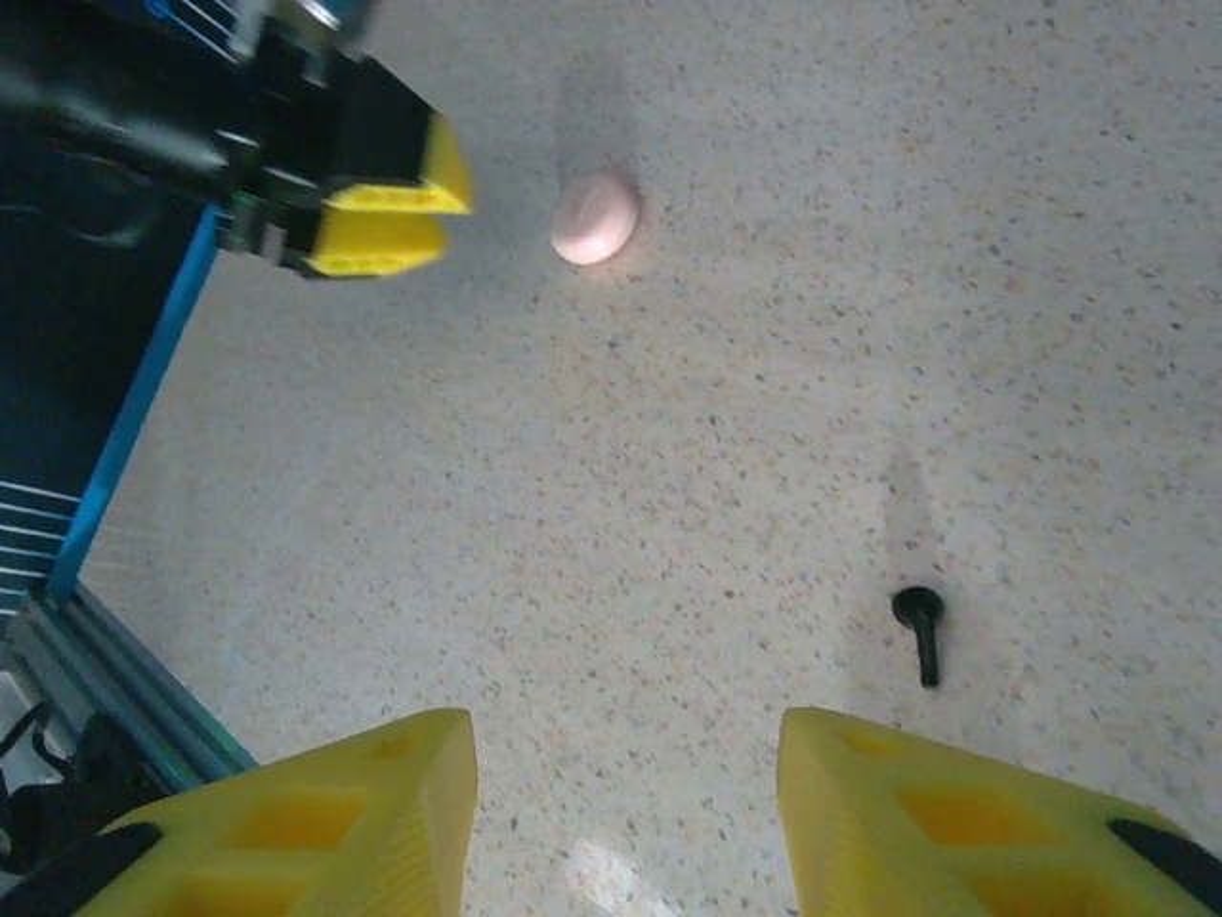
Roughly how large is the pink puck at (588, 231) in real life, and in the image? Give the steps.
Physical size ~ 4.7 cm
Edge pixels: (573, 263), (616, 176)
Apparent size = sqrt((616 - 573)**2 + (263 - 176)**2) = 97 px
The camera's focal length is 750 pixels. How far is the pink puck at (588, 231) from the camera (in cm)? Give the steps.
Distance from the camera = focal length * physical size / apparent size = 750 * 4.7 / 97 = 36.3 cm
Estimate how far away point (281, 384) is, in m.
0.521
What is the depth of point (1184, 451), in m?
0.225
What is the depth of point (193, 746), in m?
0.453
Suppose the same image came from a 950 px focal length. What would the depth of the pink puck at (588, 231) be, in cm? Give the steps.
Distance from the camera = focal length * physical size / apparent size = 950 * 4.7 / 97 = 46.0 cm
